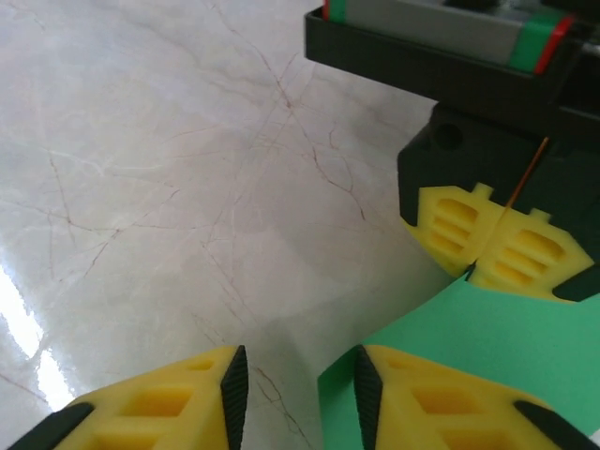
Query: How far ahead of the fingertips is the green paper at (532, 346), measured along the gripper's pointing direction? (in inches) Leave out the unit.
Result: 1.5
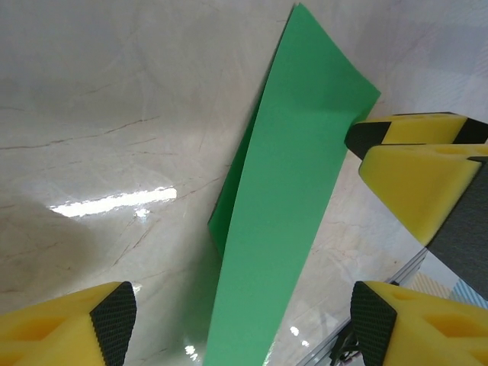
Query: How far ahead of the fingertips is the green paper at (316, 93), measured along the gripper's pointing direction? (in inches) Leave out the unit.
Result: 3.0
